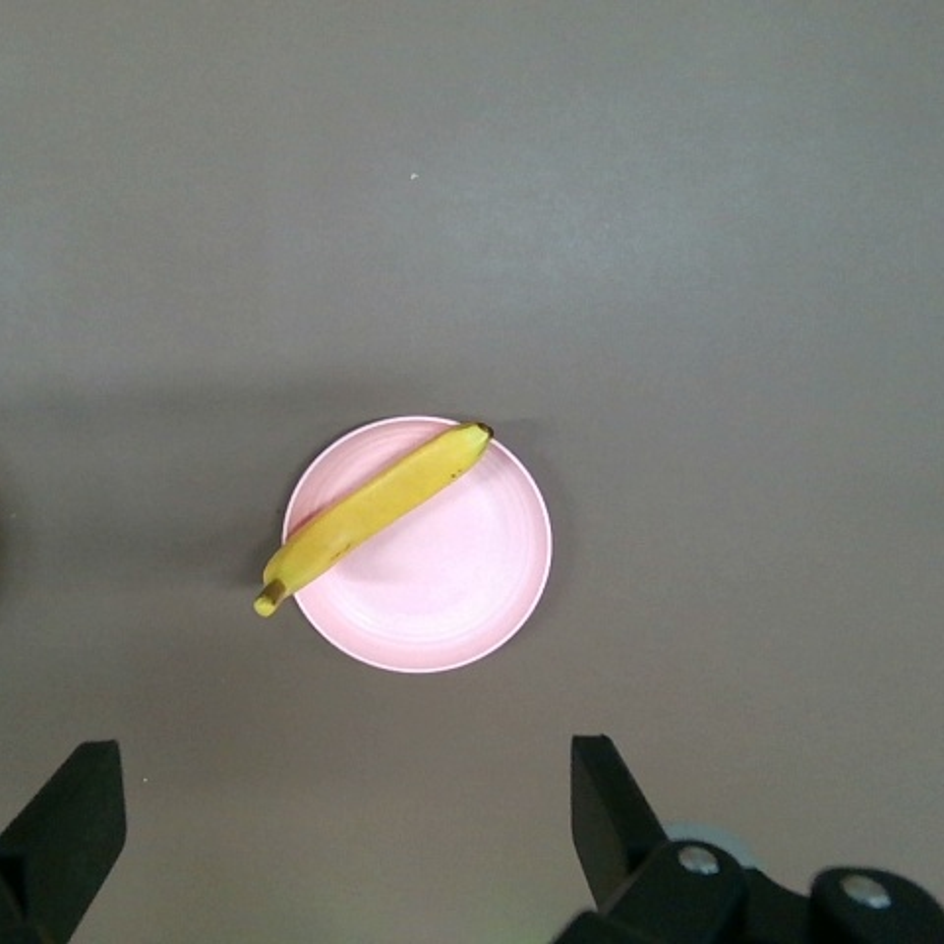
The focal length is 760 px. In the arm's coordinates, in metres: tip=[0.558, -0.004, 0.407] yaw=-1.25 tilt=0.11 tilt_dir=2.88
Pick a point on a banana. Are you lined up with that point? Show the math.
Banana: at (425, 471)
Spot straight below the gripper: (410, 450)
Gap right in the image ≈ 0.010 m
Gap up in the image ≈ -0.013 m
Image right, in the arm's axes = (cos(yaw), sin(yaw)) = (cos(-1.25), sin(-1.25)) = (0.315, -0.949)
Image up, in the arm's axes = (-sin(yaw), cos(yaw)) = (0.949, 0.315)
Move = gap right × image right + gap up × image up = 0.010 × (0.315, -0.949) + (-0.013) × (0.949, 0.315) = (-0.009, -0.014) m
Target = tip + move = (0.558, -0.004) + (-0.009, -0.014) = (0.549, -0.018) m
Length of the move = √((-0.009)² + (-0.014)²) = 0.017 m
Lined up (within 0.02 m)? 0.017 < 0.02, so yes
